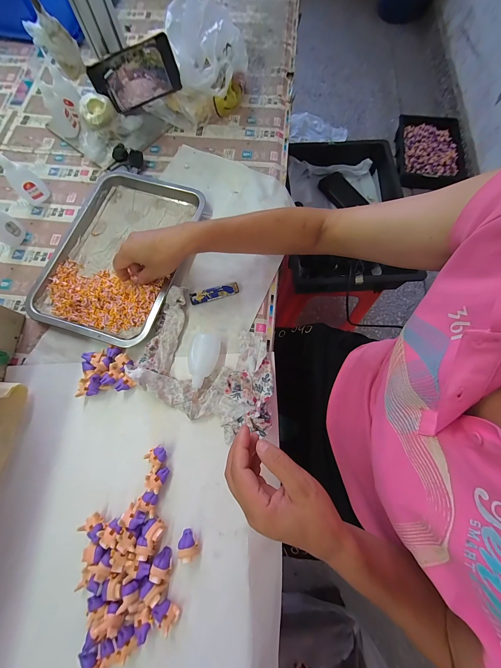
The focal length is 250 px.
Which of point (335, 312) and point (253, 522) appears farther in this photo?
point (335, 312)

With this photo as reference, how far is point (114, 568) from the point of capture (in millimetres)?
291

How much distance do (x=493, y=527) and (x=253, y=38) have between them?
948 millimetres

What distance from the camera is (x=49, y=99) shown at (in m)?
0.450

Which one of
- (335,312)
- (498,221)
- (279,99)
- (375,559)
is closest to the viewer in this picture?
(498,221)

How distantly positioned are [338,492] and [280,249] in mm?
389

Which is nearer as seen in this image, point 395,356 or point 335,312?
point 395,356

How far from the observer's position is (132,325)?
0.397 metres

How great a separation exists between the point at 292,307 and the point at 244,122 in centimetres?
73.1

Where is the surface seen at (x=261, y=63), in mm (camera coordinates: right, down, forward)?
(24, -618, 566)

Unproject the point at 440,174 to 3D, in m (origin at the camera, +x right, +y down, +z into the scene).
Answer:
(0.951, -0.796, 1.238)

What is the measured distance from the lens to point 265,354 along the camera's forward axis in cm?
37.4

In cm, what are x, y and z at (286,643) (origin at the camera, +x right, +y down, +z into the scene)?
(9.8, 85.1, 68.2)

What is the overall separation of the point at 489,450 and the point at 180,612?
363 mm

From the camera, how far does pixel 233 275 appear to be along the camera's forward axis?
42.4 cm

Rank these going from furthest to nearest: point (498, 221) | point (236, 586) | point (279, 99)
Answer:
point (279, 99)
point (236, 586)
point (498, 221)

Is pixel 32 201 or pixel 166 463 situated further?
pixel 32 201

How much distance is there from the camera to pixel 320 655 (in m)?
0.675

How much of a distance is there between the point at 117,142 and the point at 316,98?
156.7 cm

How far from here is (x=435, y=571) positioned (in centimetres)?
20.1

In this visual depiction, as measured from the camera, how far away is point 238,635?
295 mm

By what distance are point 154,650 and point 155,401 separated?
0.274 metres

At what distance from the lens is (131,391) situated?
14.44 inches
